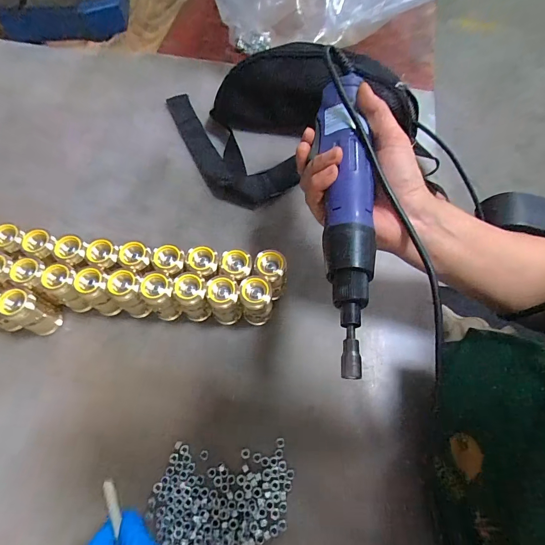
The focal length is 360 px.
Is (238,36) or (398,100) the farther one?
(238,36)

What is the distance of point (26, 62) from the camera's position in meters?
0.553

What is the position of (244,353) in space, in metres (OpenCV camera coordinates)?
(-0.029, 0.085, 0.379)

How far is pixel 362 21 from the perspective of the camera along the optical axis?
1.710ft

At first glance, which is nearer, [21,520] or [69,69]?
[21,520]

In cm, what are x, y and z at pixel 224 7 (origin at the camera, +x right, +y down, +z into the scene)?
(-7.0, -38.8, 53.2)

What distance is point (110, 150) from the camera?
0.482 m

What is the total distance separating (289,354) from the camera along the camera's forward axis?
38.6 cm

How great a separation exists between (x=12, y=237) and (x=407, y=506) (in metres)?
0.454

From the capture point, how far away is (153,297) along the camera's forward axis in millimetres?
346

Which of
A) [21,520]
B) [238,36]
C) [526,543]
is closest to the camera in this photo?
[526,543]

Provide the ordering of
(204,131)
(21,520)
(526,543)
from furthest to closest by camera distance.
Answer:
(204,131) > (21,520) > (526,543)

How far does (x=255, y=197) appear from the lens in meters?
0.449

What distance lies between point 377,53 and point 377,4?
14.1cm

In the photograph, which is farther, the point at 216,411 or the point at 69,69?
the point at 69,69

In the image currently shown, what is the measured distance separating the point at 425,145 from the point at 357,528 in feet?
1.462

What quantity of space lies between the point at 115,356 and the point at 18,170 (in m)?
0.294

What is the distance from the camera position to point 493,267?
11.85 inches

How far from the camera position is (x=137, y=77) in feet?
1.760

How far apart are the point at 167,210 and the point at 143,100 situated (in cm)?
19.5

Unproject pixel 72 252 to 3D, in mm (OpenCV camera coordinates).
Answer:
(-198, -20, 359)

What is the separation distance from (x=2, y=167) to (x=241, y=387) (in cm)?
42.4

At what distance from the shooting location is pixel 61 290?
0.355 meters
